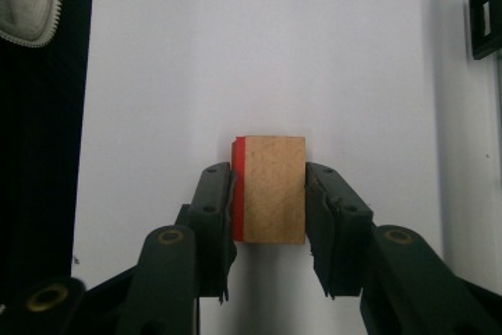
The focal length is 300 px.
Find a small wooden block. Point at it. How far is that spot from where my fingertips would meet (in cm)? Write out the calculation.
Where the fingertips would meet: pixel (266, 185), depth ≈ 11.2 cm
Small wooden block: pixel (272, 189), depth ≈ 8.5 cm
Ahead = object depth - fingertip depth = 8.5 - 11.2 = -2.7 cm
Right of the fingertips ≈ 0.0 cm
Down from the fingertips ≈ 0.0 cm
Distance = sqrt(ahead^2 + right^2 + down^2) = sqrt((-2.7)^2 + 0.0^2 + 0.0^2) = 2.7 cm
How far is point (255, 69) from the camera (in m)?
0.120
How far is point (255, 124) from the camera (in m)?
0.118
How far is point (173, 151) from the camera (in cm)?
11.9
